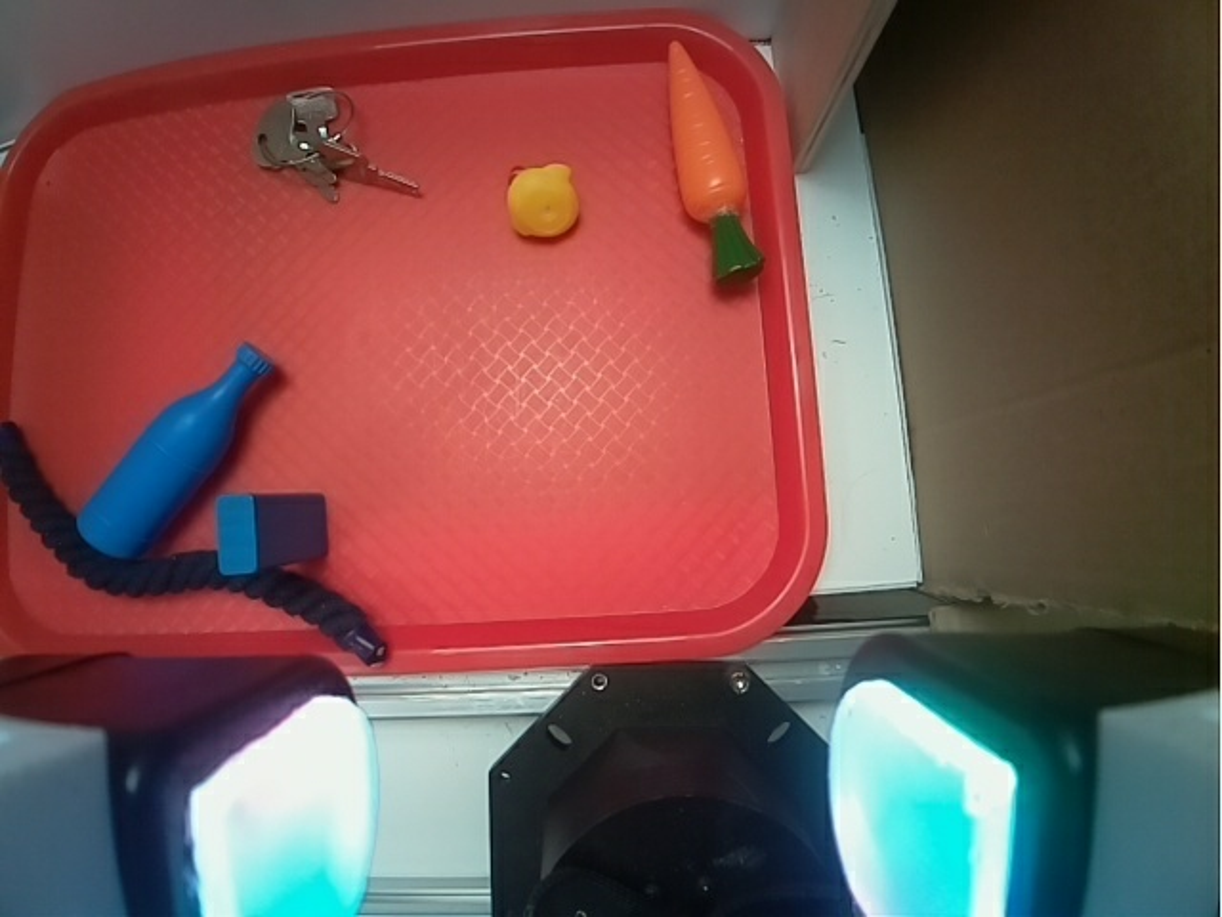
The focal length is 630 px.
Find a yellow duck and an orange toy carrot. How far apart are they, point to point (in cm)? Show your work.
Yellow duck: pixel (543, 201), depth ~ 28.6 cm
Orange toy carrot: pixel (707, 153), depth ~ 27.6 cm
Gap in the image plane ~ 7.6 cm
Depth gap = 28.6 - 27.6 = 1.0 cm
Total distance = sqrt(gap in the image plane**2 + depth gap**2) = sqrt(7.6**2 + 1.0**2) = 7.7 cm
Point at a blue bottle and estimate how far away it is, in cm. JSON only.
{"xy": [176, 459], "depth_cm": 27.4}
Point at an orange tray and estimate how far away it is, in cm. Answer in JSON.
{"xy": [573, 478], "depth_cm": 28.9}
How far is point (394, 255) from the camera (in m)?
0.301
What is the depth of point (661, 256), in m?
0.297
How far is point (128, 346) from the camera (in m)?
0.304
